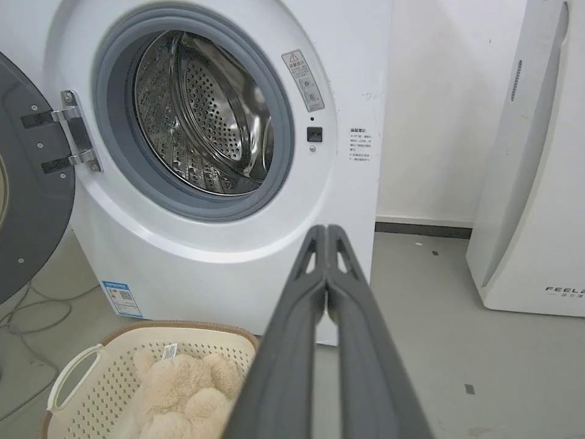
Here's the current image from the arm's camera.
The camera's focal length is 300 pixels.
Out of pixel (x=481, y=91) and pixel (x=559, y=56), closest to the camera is pixel (x=559, y=56).
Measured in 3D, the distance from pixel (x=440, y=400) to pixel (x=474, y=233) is 45.3 cm.
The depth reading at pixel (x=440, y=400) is 55.1 cm.
